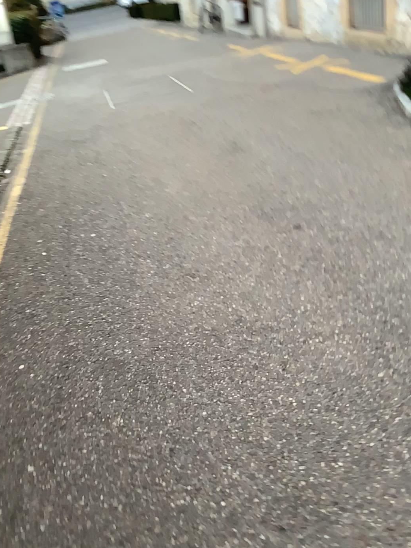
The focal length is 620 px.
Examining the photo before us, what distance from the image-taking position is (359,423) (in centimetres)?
199

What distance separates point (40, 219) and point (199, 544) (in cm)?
342

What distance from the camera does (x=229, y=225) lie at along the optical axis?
12.6ft

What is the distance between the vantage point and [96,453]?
2076mm

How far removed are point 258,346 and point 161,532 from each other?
976 mm

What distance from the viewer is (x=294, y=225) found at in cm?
367

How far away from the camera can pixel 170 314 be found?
2919 millimetres

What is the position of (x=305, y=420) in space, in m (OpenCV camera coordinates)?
(0.33, 0.48, 2.05)

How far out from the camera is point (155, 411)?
224 centimetres

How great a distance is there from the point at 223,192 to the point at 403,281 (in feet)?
6.18

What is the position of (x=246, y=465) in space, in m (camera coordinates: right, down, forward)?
(0.13, 0.59, 1.91)

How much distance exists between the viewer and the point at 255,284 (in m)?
3.06

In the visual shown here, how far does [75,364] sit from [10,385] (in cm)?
28

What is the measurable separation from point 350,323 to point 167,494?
111 cm

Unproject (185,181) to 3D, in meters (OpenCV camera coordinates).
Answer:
(-0.16, -0.71, 4.81)

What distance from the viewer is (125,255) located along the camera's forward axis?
371 cm

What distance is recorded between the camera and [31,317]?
316 centimetres
